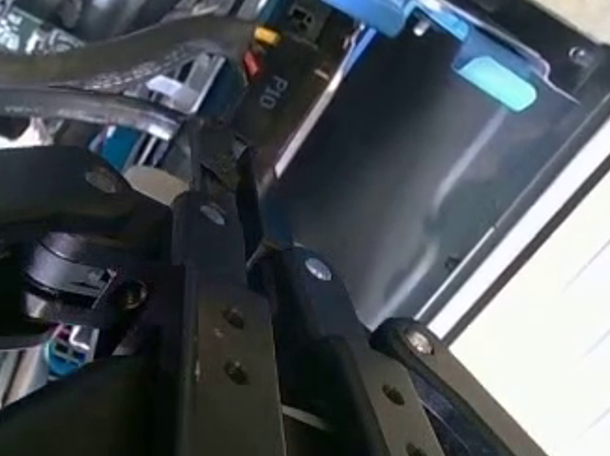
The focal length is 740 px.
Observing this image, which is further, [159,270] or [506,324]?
[506,324]

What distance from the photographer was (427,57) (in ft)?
0.781

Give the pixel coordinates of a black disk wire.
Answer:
(70, 75)

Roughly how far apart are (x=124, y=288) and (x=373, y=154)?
0.146m

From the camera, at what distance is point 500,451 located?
10.3cm

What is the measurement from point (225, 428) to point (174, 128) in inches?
3.40

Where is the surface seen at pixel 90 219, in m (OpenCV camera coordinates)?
(-0.030, -0.001, 0.100)

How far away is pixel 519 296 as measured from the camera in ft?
1.270

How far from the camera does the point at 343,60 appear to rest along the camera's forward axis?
6.22 inches

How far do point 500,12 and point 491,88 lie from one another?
0.015 meters

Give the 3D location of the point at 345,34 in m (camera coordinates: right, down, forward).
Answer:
(0.008, -0.039, 0.152)

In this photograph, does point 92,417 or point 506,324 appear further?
point 506,324

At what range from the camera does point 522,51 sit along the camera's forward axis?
0.504 feet

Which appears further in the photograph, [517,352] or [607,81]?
[517,352]

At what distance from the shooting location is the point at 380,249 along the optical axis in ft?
0.695

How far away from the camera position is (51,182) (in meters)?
0.100

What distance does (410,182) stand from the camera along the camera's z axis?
21.5cm

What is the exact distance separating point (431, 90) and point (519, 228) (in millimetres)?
79
